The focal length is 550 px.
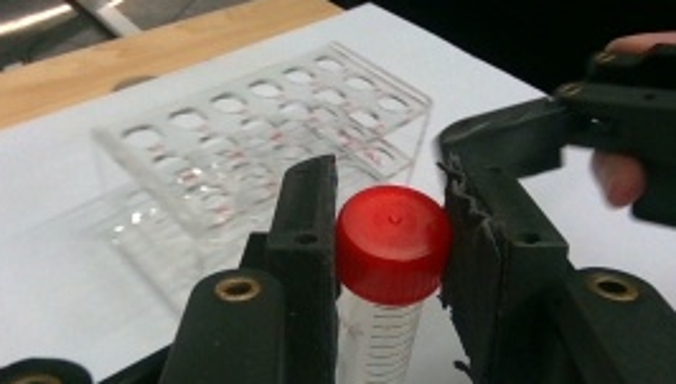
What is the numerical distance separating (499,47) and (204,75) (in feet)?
2.73

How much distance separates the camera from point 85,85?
0.42 metres

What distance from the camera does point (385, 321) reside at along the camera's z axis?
96 mm

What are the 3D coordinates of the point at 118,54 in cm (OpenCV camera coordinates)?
(-18.4, -11.5, 46.1)

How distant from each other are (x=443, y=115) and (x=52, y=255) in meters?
0.28

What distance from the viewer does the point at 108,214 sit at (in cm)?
30.5

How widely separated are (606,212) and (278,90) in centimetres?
22.7

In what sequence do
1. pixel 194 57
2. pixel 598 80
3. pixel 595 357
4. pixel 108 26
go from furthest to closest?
pixel 108 26 > pixel 194 57 > pixel 598 80 > pixel 595 357

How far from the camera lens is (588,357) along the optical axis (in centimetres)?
6.2

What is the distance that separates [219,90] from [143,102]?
0.12 metres

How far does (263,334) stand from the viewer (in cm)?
6.0

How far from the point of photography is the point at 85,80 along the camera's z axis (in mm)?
429

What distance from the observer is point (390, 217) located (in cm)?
9.0

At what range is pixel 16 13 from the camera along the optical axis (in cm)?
161.9

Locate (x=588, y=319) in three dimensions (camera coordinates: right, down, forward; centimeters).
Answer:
(2.9, 1.4, 6.3)

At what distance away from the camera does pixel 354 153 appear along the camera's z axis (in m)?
0.27

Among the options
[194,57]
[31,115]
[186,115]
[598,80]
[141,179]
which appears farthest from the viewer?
[194,57]

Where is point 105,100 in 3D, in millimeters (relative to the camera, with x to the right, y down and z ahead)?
(-160, -63, 379)

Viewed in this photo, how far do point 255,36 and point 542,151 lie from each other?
0.39 m

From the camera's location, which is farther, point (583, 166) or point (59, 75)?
point (59, 75)

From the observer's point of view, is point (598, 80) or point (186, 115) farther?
point (186, 115)

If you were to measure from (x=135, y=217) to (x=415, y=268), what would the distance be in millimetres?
251

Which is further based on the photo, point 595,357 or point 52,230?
point 52,230
